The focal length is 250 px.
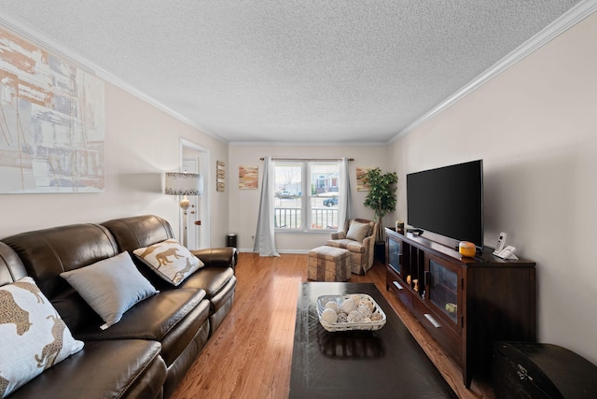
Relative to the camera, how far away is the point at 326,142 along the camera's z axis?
5254 mm

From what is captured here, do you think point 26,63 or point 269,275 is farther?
point 269,275

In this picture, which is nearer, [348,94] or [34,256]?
[34,256]

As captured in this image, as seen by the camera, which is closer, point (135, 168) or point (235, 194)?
point (135, 168)

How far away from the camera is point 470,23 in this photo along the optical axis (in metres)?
1.61

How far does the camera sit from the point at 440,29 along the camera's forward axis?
1.67 meters

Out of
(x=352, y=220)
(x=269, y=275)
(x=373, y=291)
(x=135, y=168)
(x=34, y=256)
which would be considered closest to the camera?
(x=34, y=256)

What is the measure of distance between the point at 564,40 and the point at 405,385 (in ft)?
7.37

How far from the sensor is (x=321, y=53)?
6.46 ft

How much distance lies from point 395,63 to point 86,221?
2.98m

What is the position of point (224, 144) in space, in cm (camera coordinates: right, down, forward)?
(-154, -114, 520)

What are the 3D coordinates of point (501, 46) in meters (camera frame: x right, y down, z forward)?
(1.50, -1.13, 1.85)

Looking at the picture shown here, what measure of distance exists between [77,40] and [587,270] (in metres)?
3.66

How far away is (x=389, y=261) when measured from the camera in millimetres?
3365

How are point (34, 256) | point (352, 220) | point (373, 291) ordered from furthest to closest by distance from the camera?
point (352, 220), point (373, 291), point (34, 256)

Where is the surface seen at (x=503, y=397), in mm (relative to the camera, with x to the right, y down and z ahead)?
(1191, 1151, 1455)

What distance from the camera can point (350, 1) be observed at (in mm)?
1437

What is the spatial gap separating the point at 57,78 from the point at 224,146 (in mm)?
3300

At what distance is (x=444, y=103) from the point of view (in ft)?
9.60

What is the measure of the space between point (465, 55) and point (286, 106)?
1.87 meters

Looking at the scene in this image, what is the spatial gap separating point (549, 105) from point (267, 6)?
195 cm

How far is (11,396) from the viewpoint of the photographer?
1.00 meters
